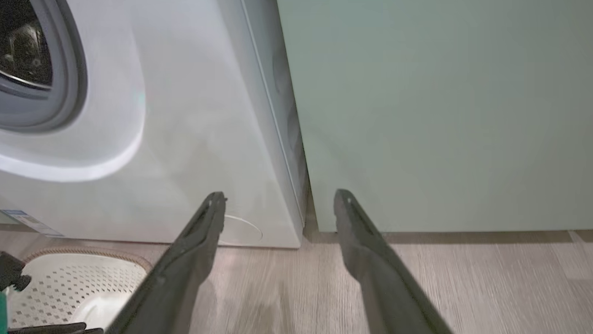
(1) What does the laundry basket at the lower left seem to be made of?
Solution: Plastic
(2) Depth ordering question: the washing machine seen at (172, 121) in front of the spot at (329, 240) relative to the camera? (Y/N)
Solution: Y
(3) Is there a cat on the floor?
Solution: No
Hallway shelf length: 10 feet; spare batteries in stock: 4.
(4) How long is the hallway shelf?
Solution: 10 feet
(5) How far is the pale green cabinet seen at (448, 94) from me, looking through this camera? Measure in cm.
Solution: around 22.3 centimetres
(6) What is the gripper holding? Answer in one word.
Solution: Nothing
